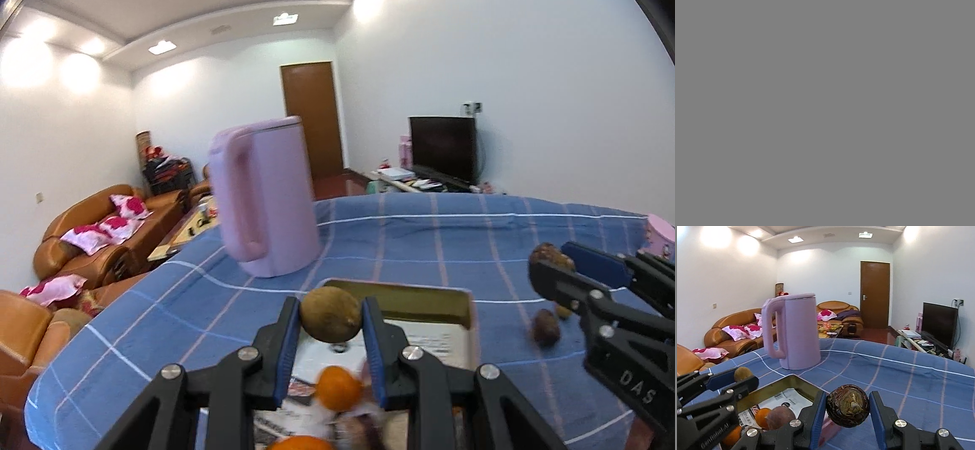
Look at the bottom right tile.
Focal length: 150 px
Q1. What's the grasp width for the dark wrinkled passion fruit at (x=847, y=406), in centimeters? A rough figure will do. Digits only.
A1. 4

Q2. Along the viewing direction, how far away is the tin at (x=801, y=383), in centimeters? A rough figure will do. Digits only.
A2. 29

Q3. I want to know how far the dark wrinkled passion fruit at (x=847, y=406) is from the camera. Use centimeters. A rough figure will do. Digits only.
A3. 11

